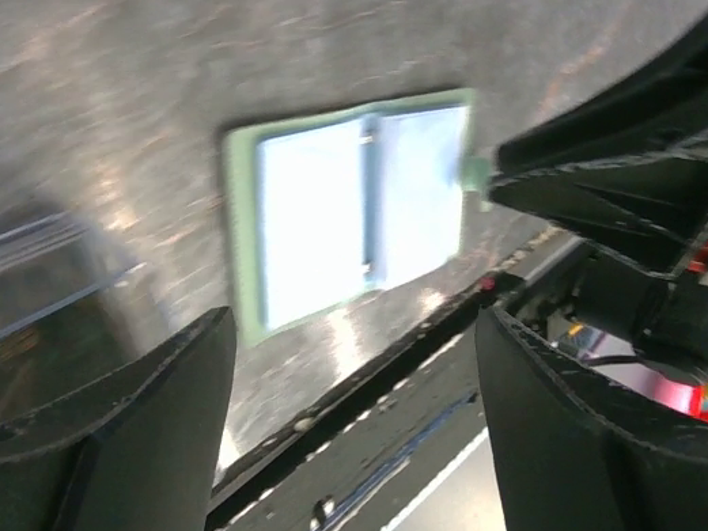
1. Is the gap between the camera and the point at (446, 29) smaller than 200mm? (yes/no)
No.
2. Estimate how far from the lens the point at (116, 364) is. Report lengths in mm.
240
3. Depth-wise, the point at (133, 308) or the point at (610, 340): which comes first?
point at (133, 308)
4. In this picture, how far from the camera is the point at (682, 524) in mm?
55
